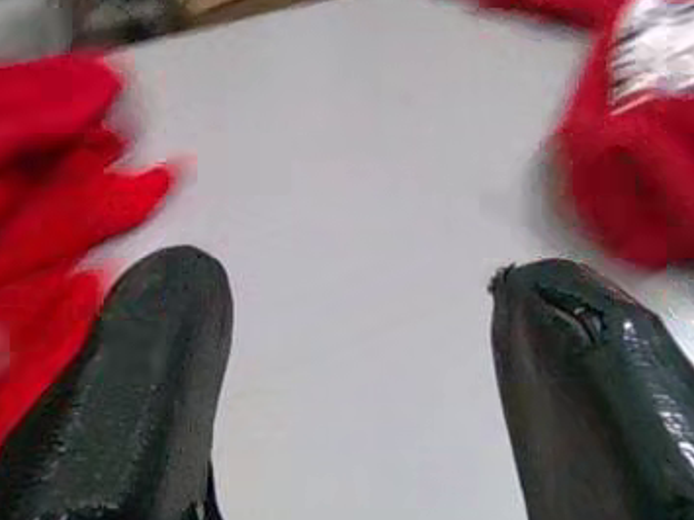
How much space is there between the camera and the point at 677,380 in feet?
0.230

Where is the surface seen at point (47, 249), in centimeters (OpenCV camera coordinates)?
(-15.1, -0.5, 39.3)

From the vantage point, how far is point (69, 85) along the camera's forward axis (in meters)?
0.519

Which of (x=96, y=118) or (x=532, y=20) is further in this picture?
(x=532, y=20)

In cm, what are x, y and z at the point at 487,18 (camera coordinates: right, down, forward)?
(12.0, -20.7, 68.1)

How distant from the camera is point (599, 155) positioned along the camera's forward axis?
364mm

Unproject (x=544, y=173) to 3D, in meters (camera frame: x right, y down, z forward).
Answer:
(0.108, -0.048, 0.442)

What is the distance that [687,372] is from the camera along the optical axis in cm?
7.2

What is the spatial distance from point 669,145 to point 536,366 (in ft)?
1.025

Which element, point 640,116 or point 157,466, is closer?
point 157,466

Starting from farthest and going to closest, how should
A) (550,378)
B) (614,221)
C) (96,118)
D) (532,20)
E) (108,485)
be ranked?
1. (532,20)
2. (96,118)
3. (614,221)
4. (550,378)
5. (108,485)

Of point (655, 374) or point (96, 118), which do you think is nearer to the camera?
point (655, 374)

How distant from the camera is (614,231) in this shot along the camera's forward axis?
35.7cm

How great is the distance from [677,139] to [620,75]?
121 mm

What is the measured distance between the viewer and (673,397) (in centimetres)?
6.8

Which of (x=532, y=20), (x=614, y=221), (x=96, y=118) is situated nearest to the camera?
(x=614, y=221)

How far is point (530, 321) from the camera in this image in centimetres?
8.7

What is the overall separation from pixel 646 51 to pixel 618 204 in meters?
0.182

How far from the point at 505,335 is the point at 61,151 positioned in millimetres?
409

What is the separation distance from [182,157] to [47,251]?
14.4cm

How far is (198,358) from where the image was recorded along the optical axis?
0.079 meters

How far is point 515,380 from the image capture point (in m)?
0.095
